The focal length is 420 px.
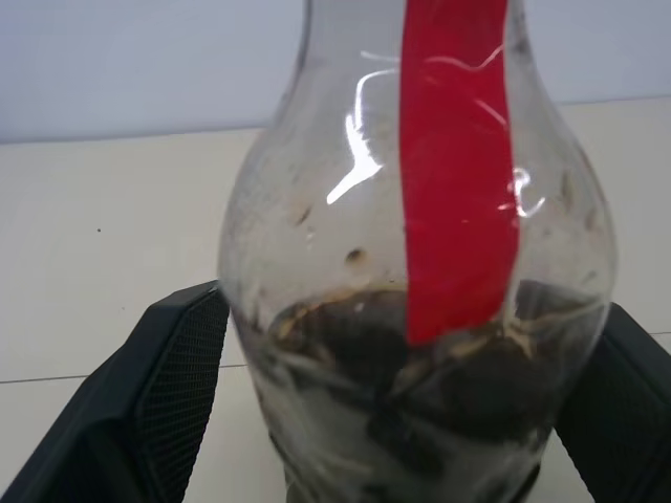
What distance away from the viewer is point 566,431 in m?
0.076

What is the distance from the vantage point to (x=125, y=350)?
0.226ft

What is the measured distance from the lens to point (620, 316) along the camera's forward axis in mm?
74

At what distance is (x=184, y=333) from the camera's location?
7.0 centimetres

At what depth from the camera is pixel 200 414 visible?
7.2 centimetres

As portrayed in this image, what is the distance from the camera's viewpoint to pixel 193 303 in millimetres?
74

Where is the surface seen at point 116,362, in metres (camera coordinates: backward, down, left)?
(-0.067, 0.018, 0.035)

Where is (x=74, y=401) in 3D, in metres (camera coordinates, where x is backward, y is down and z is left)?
(-0.061, 0.022, 0.039)

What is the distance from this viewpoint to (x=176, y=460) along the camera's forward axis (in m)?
0.065

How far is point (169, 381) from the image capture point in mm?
64

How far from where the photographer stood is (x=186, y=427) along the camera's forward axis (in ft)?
0.216
